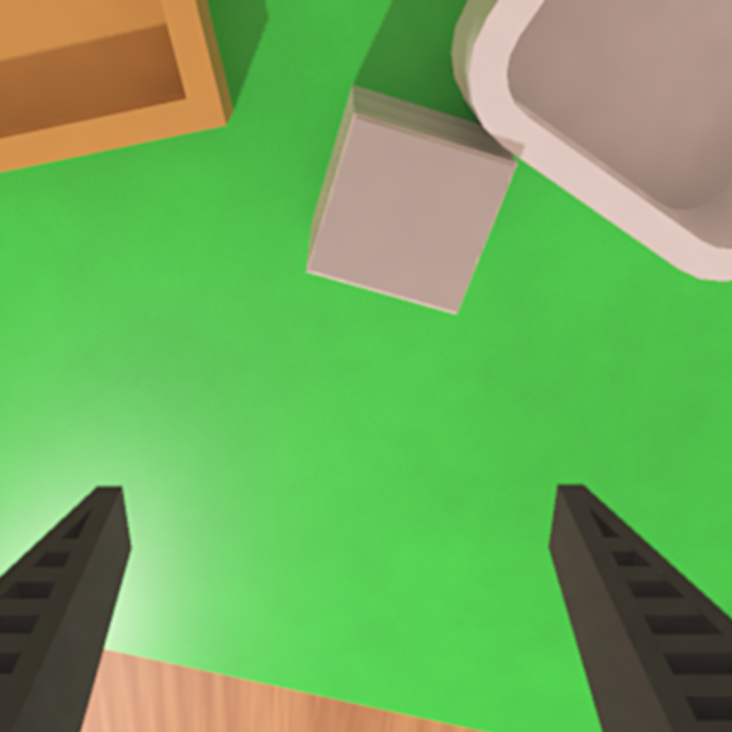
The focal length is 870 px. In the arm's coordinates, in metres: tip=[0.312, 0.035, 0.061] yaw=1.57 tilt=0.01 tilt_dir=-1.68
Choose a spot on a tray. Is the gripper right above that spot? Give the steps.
Tray: pixel (714, 106)
Where the gripper would land: (340, 316)
Gap right in the image ≈ 0.089 m
Gap up in the image ≈ 0.055 m
Image right, in the arm's axes = (cos(yaw), sin(yaw)) = (cos(1.57), sin(1.57)) = (0.001, 1.000)
Image up, in the arm's axes = (-sin(yaw), cos(yaw)) = (-1.000, 0.001)
Move = gap right * image right + gap up * image up = 0.089 * (0.001, 1.000) + 0.055 * (-1.000, 0.001) = (-0.055, 0.089) m
New position = tip + move = (0.312, 0.035) + (-0.055, 0.089) = (0.257, 0.124) m
Length of the move = sqrt((-0.055)^2 + 0.089^2) = 0.105 m
Lined up (within 0.02 m)? 0.105 >= 0.02, so no
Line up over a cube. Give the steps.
Cube: pixel (406, 200)
Where the gripper would land: (340, 316)
Gap right in the image ≈ 0.014 m
Gap up in the image ≈ 0.042 m
Image right, in the arm's axes = (cos(yaw), sin(yaw)) = (cos(1.57), sin(1.57)) = (0.001, 1.000)
Image up, in the arm's axes = (-sin(yaw), cos(yaw)) = (-1.000, 0.001)
Move = gap right * image right + gap up * image up = 0.014 * (0.001, 1.000) + 0.042 * (-1.000, 0.001) = (-0.042, 0.014) m
New position = tip + move = (0.312, 0.035) + (-0.042, 0.014) = (0.270, 0.049) m
Length of the move = sqrt((-0.042)^2 + 0.014^2) = 0.044 m
Lined up before moving (within 0.02 m)? 0.044 >= 0.02, so no
